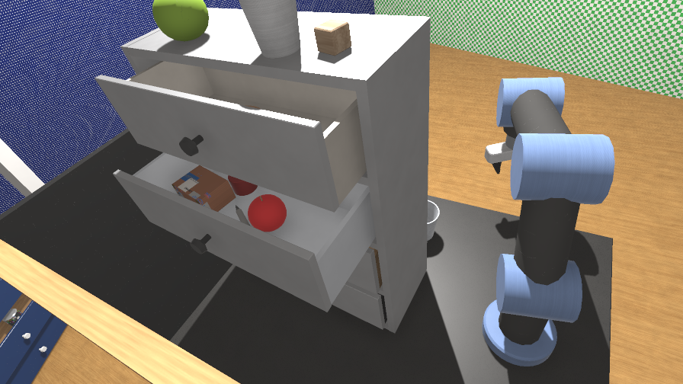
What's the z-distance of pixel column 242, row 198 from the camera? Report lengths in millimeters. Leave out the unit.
723
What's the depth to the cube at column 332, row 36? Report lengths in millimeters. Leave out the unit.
430
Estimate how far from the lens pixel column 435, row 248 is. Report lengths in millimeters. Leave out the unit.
941
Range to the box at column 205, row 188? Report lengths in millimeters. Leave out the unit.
688
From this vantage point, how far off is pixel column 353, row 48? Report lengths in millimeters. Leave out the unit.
455
